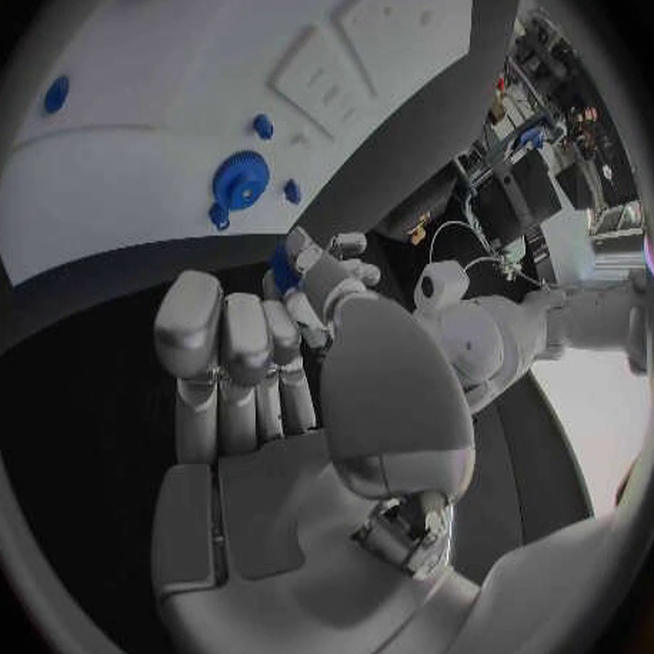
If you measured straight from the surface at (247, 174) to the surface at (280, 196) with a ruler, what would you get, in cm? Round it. 9 cm
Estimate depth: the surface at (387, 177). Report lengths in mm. 366 mm
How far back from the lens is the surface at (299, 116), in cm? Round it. 14 cm
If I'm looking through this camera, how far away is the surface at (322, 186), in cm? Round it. 27 cm
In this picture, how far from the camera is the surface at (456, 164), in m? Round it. 0.82 m
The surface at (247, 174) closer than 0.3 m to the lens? yes
